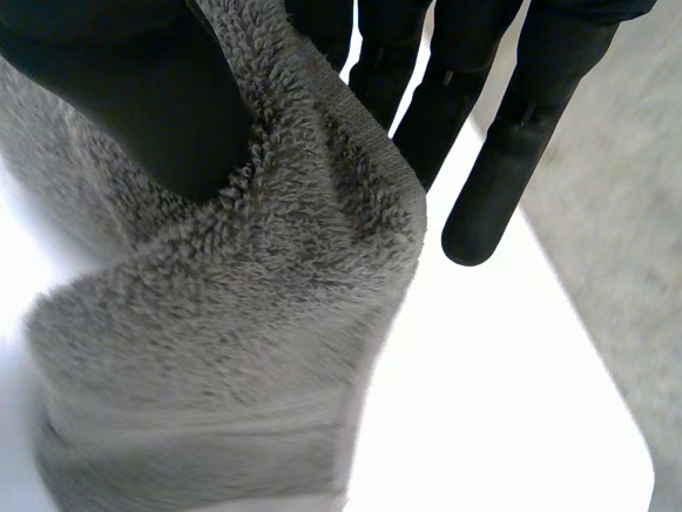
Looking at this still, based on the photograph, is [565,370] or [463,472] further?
[565,370]

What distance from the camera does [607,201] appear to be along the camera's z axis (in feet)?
2.02

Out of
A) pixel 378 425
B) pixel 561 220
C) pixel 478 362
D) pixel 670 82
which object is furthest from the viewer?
pixel 561 220

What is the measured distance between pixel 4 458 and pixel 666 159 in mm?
685

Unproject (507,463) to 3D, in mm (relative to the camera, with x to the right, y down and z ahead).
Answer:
(146, 181, 408)

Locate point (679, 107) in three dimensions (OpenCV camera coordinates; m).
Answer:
(0.396, -0.174, 0.547)

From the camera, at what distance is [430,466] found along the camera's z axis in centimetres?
34.4

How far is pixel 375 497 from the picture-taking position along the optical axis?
302 millimetres

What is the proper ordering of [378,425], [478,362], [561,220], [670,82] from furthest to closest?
[561,220], [670,82], [478,362], [378,425]

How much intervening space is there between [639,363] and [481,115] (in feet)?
1.34

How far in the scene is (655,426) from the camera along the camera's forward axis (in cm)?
63.2

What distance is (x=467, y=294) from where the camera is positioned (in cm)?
47.8

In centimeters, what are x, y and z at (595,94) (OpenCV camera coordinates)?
(32.8, -20.8, 59.8)

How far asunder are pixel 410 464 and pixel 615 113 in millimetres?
512

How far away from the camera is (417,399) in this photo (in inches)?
14.38

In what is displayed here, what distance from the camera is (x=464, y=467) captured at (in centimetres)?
36.9

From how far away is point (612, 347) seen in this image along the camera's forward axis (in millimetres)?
646

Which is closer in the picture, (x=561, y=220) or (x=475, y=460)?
(x=475, y=460)

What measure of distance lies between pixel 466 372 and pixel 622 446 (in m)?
0.32

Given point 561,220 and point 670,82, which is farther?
point 561,220

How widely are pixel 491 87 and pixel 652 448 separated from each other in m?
0.55

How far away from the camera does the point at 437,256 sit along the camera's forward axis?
0.47 meters

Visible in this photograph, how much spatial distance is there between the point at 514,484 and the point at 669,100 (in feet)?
1.55
